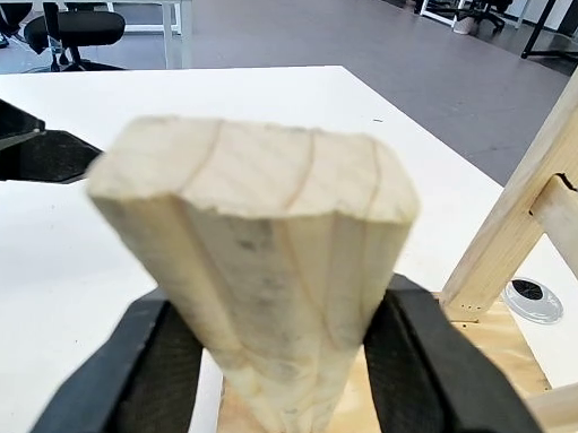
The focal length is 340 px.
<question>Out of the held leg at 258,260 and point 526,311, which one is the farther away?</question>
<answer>point 526,311</answer>
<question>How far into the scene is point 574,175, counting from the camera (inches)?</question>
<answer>6.6 inches</answer>
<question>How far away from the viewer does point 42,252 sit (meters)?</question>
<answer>0.296 meters</answer>
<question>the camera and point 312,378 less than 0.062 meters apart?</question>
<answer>no</answer>
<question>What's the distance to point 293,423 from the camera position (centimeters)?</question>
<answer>13.8 centimeters</answer>
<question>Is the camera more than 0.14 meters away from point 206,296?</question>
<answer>no</answer>
